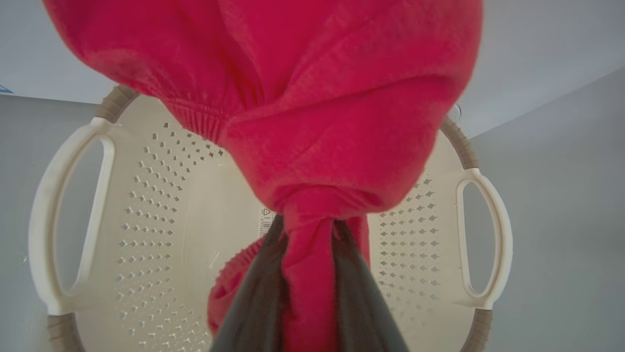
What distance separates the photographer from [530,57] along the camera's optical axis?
198 mm

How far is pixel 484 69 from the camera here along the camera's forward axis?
218 mm

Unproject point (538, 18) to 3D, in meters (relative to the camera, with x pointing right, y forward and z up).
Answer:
(0.153, 0.163, 0.106)

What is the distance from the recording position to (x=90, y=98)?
0.639 feet

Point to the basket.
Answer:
(72, 158)

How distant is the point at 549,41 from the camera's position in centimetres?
18.0

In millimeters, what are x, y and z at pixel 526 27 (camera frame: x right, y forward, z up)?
(150, 170, 105)

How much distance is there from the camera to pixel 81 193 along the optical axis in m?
0.199

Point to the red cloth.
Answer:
[314,93]

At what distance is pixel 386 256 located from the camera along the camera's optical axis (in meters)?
0.237

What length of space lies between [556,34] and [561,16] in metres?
0.018

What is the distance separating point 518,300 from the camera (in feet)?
1.295

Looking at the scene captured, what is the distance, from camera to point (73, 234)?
19.0 centimetres
